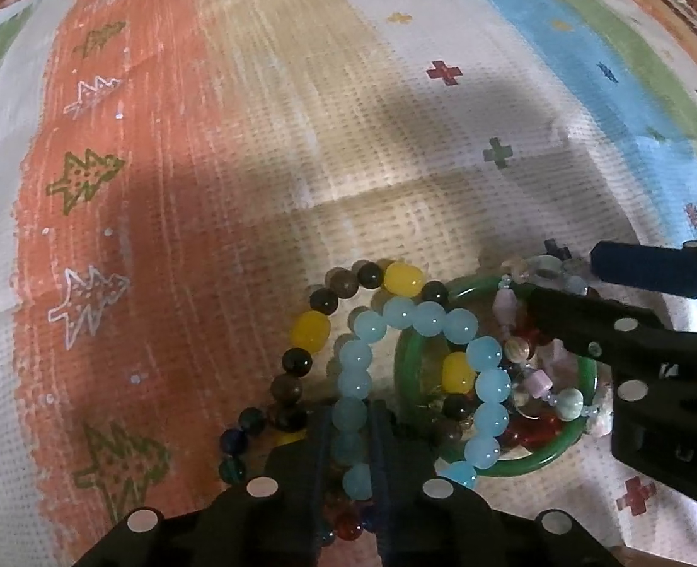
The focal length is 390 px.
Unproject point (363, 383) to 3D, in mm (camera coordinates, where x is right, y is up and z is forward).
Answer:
(5, -32, 124)

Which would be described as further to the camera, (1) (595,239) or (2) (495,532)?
(1) (595,239)

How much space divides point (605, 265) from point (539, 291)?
43mm

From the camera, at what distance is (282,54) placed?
184mm

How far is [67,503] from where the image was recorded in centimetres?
10.0

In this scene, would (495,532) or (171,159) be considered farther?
(171,159)

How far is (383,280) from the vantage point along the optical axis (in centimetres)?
13.9

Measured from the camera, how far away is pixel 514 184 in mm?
162

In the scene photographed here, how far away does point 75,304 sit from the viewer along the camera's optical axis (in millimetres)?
129

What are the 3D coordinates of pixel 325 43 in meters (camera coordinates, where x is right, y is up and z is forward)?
(-0.013, 0.136, 0.189)

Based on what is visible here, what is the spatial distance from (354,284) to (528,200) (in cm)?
9.0

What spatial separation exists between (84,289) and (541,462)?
0.609 ft

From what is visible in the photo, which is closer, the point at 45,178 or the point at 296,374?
the point at 296,374

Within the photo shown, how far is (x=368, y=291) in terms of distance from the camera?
141 mm

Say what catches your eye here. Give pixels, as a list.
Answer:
- pale blue round-bead bracelet (421, 385)
- mixed dark-and-yellow bead bracelet (317, 340)
- smooth green glass-like bangle (587, 378)

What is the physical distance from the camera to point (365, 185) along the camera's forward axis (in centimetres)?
15.7

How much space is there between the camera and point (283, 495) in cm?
7.2

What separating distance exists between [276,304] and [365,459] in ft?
0.202
